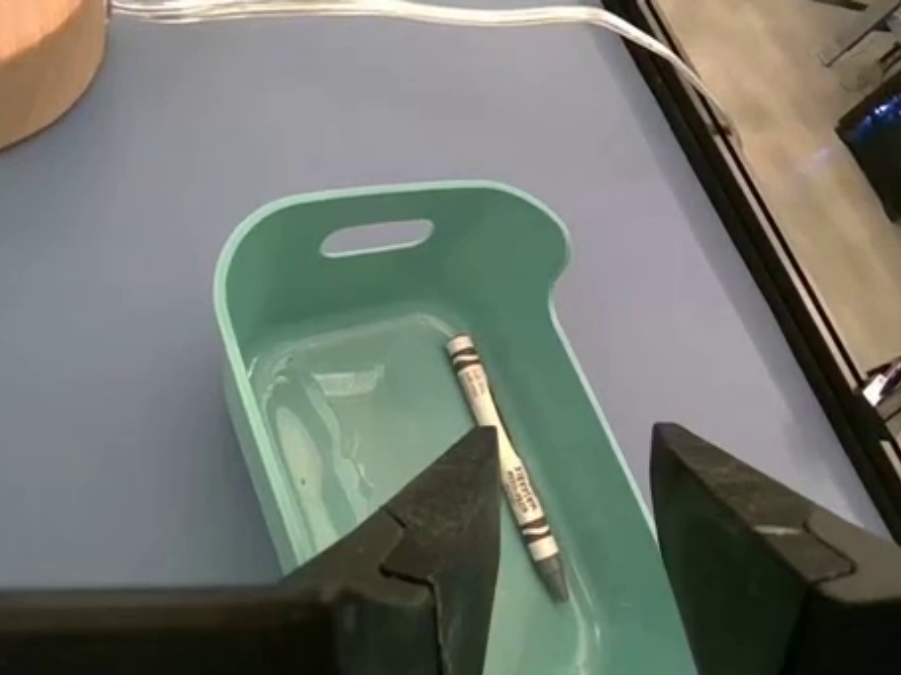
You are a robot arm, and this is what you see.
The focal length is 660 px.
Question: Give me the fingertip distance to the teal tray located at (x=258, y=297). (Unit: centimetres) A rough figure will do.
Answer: 10 centimetres.

